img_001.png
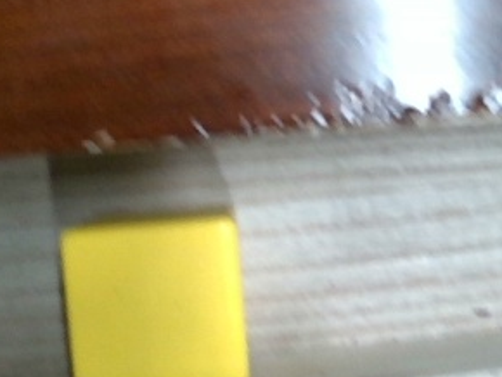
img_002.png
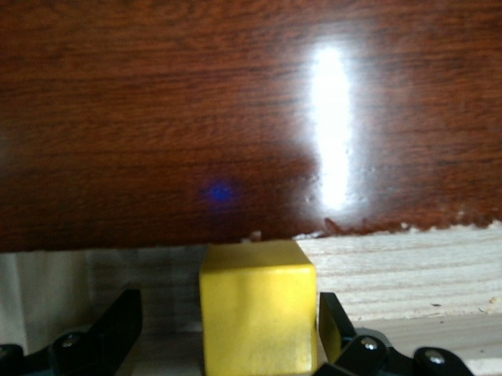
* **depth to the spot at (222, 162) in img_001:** 242mm
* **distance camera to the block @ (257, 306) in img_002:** 131mm
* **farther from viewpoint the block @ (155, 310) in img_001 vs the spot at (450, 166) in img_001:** the spot at (450, 166) in img_001
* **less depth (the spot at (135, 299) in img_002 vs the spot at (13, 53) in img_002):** the spot at (13, 53) in img_002
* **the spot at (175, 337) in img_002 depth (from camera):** 176mm
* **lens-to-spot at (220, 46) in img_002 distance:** 86mm
